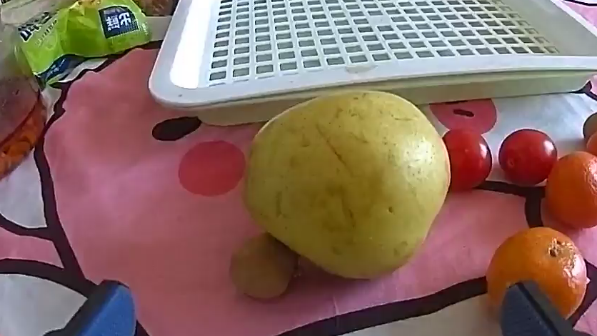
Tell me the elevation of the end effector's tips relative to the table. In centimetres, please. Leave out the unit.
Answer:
4.1
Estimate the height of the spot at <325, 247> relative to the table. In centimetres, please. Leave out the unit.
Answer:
4.0
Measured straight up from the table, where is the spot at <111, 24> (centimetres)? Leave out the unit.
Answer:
3.3
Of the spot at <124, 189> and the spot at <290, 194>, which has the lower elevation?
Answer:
spot at <124, 189>
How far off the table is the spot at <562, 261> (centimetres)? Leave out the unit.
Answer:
3.0
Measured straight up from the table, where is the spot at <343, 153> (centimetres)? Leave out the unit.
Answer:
6.6
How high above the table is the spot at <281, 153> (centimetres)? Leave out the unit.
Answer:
6.1
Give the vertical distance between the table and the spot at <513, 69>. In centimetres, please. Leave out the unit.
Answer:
3.6
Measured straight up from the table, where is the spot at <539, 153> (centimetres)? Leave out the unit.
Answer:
2.0
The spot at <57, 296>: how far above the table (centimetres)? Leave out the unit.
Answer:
0.0
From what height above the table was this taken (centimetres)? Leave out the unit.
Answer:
15.4
